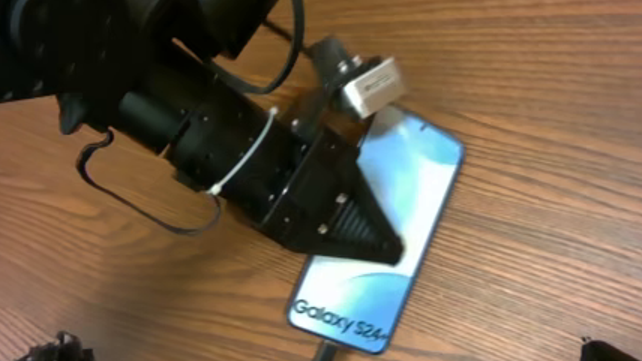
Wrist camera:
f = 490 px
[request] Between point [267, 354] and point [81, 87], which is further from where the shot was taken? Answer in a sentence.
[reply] That would be point [267, 354].
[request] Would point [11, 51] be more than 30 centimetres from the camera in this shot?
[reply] No.
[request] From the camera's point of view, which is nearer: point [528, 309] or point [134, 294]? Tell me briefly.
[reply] Point [528, 309], by the look of it.
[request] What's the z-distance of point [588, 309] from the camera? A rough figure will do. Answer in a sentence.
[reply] It's about 29 centimetres away.
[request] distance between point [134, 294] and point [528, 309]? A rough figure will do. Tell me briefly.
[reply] Roughly 32 centimetres in a straight line.
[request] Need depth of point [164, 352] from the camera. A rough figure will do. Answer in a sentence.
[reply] It's 39 centimetres away.
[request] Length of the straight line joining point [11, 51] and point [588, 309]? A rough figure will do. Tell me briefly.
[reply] Around 32 centimetres.
